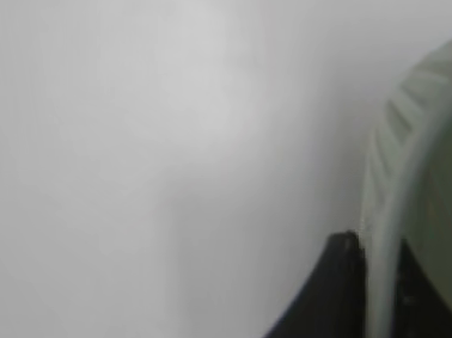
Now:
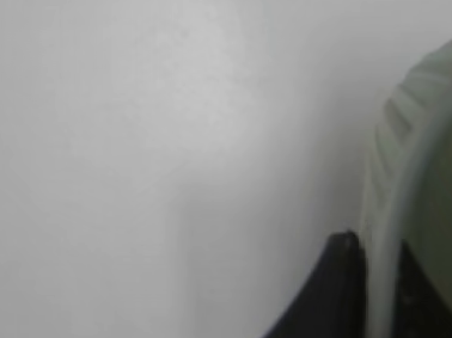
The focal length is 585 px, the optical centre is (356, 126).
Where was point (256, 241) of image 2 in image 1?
[252, 234]
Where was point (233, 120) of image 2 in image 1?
[225, 104]
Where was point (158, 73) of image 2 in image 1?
[143, 55]
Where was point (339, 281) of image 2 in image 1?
on the gripper
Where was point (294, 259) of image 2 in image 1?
[293, 252]
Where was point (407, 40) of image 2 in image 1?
[411, 15]
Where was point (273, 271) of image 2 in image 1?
[271, 265]
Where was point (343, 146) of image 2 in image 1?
[344, 131]
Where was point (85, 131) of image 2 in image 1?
[66, 119]
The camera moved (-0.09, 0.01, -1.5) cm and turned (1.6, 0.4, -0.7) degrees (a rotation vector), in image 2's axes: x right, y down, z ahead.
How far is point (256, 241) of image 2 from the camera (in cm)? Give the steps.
In image 1: (252, 234)
Lens distortion: small
Corrected for the turn = (252, 234) rotated by (-1.6, -0.4, 0.7) degrees = (246, 250)
Disparity in x = 246 - 256 = -10 px
Pixels from centre = 246 - 356 = -110 px
Depth = (focal length × move right - pixels from centre × move ahead) / disparity = (585 × (-0.09) - (-110) × (-1.5)) / (-10) = (-52.65 - 165) / (-10) = -217.65 / (-10) = 21.8 cm
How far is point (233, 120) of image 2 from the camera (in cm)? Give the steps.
In image 1: (225, 104)
Lens distortion: small
Corrected for the turn = (225, 104) rotated by (-1.6, -0.4, 0.7) degrees = (221, 119)
Disparity in x = 221 - 233 = -12 px
Pixels from centre = 221 - 356 = -135 px
Depth = (focal length × move right - pixels from centre × move ahead) / disparity = (585 × (-0.09) - (-135) × (-1.5)) / (-12) = (-52.65 - 202.5) / (-12) = -255.15 / (-12) = 21.3 cm
